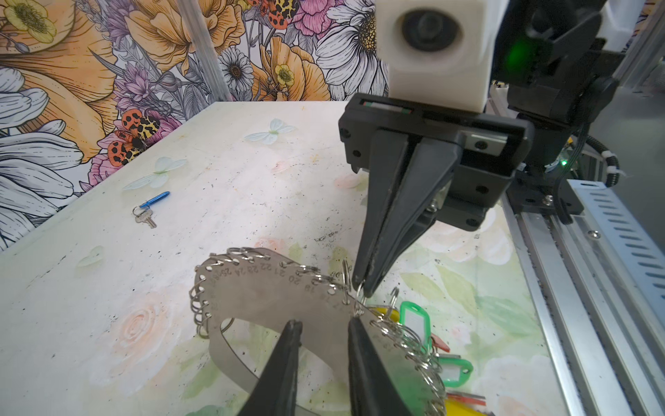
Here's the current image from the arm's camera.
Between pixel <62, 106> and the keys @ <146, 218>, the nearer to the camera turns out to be the keys @ <146, 218>.
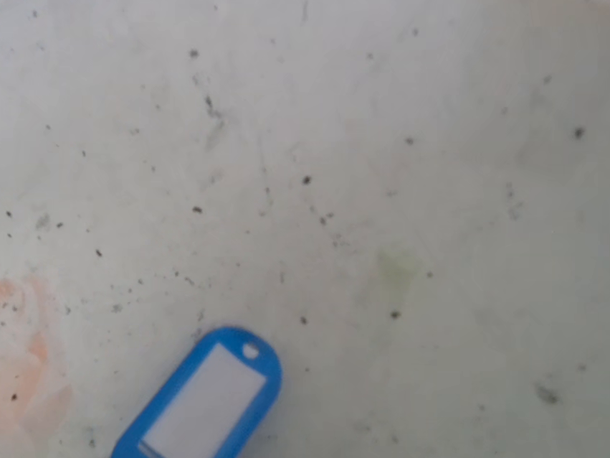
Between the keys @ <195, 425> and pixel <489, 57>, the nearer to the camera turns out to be the keys @ <195, 425>.
